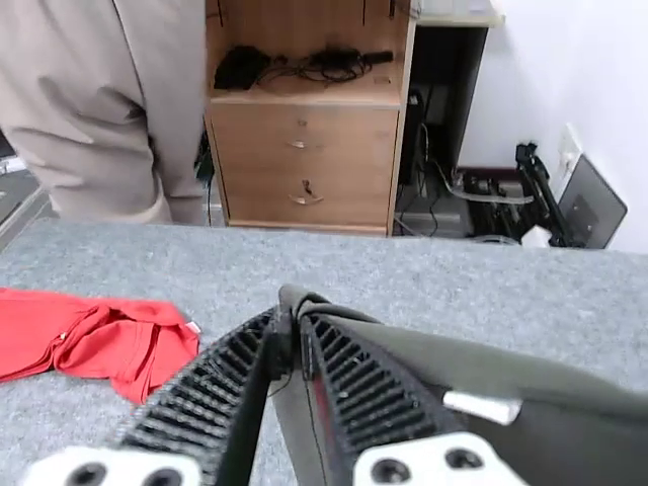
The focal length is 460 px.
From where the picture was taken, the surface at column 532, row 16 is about 1.191 m away.
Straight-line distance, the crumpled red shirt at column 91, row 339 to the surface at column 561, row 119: 1.173 m.
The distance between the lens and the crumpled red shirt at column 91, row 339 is 0.512 m.
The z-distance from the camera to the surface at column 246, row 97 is 1.167 m.
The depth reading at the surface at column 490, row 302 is 0.553 m.
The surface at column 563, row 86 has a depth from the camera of 1.151 m.
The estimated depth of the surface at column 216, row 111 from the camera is 1.185 m.
